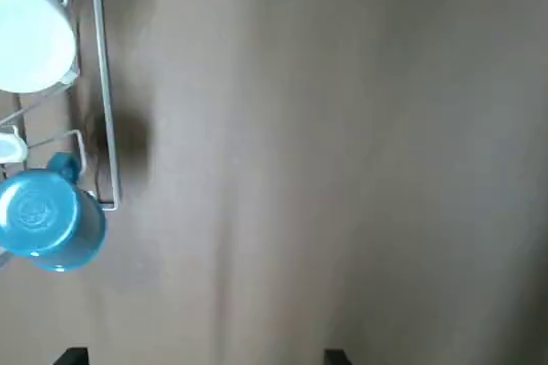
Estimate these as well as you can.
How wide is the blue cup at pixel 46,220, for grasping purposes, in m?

0.075 m

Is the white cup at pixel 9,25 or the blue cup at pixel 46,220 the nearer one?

The white cup

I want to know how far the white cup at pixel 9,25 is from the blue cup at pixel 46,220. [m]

0.126 m

